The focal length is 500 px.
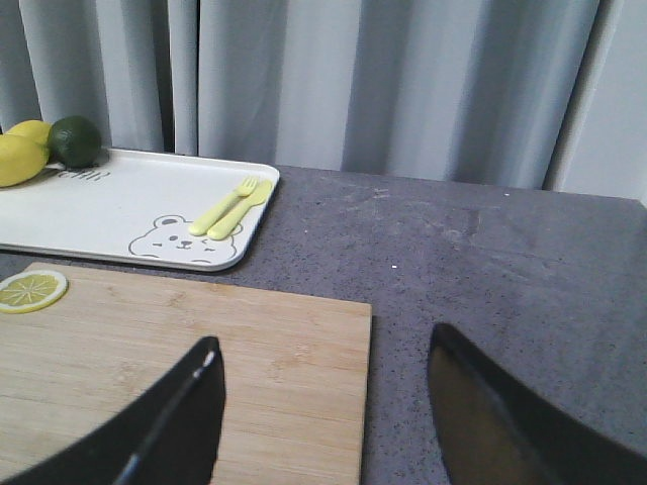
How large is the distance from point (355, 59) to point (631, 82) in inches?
13.96

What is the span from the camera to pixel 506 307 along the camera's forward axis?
0.488m

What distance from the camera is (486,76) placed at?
68.7 centimetres

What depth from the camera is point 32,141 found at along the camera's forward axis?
0.644 meters

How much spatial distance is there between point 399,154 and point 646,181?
1.127 feet

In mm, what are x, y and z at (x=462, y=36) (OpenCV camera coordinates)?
(187, -256, 660)

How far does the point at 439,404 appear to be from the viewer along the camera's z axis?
0.346 ft

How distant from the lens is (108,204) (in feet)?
2.014

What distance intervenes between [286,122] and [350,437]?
0.548 metres

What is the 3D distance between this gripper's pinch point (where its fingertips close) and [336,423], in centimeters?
24.5

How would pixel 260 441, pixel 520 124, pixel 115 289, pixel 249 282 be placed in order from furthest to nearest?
pixel 520 124
pixel 249 282
pixel 115 289
pixel 260 441

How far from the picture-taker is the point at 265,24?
2.342 ft

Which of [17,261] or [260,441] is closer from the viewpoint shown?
[260,441]

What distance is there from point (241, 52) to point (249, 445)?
1.834 ft

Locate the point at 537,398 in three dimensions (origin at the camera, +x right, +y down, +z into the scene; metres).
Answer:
(0.035, 0.027, 0.081)

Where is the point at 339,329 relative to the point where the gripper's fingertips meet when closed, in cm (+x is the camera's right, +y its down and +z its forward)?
(1.3, 5.2, 30.6)

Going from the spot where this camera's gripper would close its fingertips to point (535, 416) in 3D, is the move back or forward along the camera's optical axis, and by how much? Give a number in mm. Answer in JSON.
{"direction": "back", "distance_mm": 41}

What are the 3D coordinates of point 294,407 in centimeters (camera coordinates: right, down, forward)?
(-1.8, 12.4, 35.0)

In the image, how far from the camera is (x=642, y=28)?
0.607 m

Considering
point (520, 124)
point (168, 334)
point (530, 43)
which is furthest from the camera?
point (520, 124)

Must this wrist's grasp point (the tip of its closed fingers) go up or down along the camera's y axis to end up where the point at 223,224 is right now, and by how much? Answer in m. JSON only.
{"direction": "up", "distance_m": 0.039}

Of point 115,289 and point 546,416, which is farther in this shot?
point 115,289

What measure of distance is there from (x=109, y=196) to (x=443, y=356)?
0.611 meters

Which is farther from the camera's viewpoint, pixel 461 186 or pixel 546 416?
pixel 461 186

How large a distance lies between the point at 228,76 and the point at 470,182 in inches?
15.49

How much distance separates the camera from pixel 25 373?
0.364 metres

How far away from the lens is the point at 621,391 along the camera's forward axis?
0.402m
